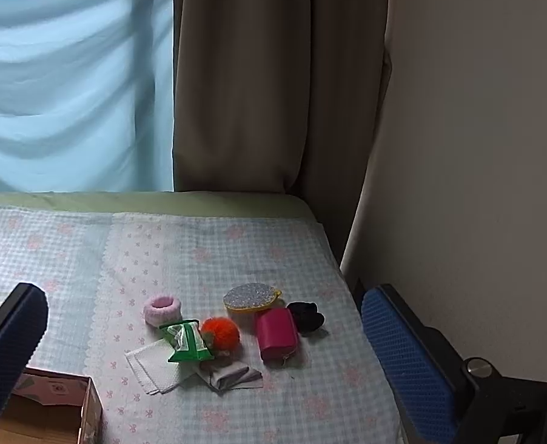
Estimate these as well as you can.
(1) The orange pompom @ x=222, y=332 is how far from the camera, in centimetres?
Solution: 60.5 cm
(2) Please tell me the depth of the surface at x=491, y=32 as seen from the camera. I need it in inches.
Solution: 19.7 in
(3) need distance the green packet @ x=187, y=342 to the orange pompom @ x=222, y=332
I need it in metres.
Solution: 0.061 m
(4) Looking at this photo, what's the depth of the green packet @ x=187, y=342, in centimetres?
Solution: 57.7 cm
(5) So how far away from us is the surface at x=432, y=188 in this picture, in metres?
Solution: 0.742 m
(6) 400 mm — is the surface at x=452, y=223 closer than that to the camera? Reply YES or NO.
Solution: NO
